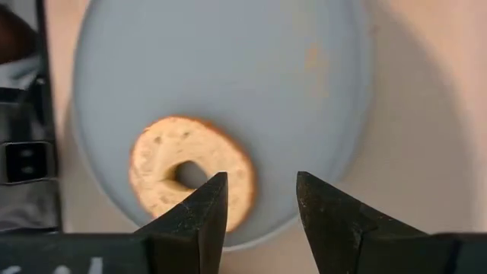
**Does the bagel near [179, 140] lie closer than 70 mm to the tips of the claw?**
No.

